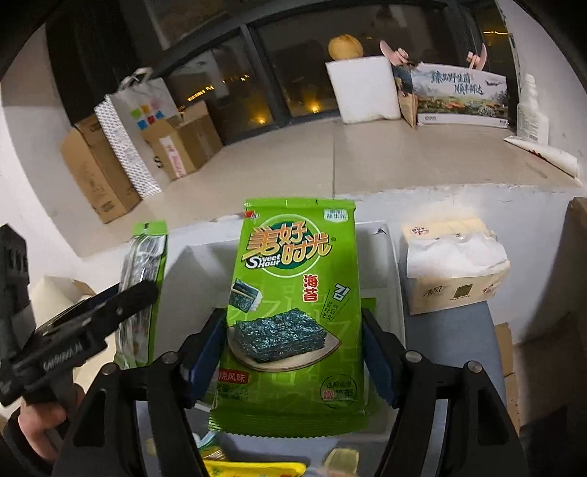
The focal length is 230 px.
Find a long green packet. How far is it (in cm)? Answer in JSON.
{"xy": [290, 375], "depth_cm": 9.0}
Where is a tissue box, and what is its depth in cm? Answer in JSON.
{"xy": [429, 294], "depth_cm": 21.6}
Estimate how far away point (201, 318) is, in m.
0.333
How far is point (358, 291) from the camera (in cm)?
11.0
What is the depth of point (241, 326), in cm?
10.2
